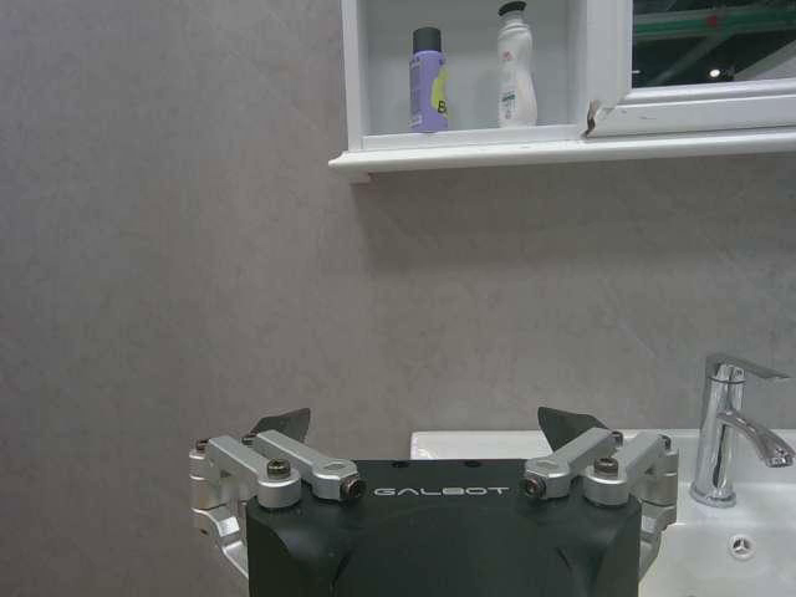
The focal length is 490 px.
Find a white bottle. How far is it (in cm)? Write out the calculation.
Location: (518, 111)
Edge pixels: (500, 64), (531, 64)
Apparent size = 531 - 500 = 31 px
Actual size ≈ 3.6 cm
Depth = focal length × actual size / apparent size = 490 × 3.6 / 31 = 56.9 cm
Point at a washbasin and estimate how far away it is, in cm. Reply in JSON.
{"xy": [734, 552], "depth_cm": 55.8}
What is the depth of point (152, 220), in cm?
70.6
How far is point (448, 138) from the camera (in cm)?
56.7
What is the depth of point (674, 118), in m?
0.52
